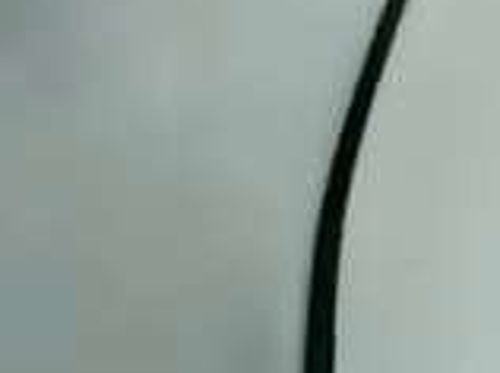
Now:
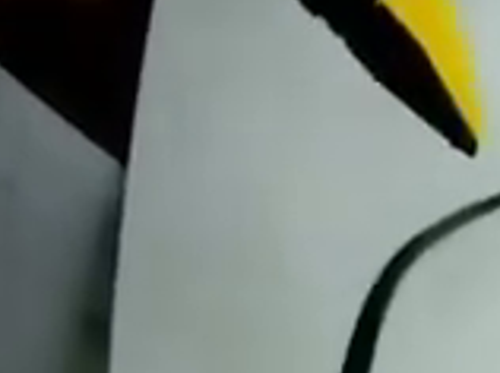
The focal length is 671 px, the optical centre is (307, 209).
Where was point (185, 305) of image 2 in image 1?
out of view
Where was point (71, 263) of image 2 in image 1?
out of view
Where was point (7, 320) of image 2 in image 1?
out of view
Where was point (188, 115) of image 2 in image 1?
out of view
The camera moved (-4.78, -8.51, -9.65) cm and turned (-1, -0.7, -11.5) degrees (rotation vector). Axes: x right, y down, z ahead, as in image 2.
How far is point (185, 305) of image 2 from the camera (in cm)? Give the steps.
In image 1: out of view, so can't triangulate
Depth by eye ≈ 31.4 cm
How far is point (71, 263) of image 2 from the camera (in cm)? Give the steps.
In image 1: out of view, so can't triangulate
Depth by eye ≈ 32.9 cm
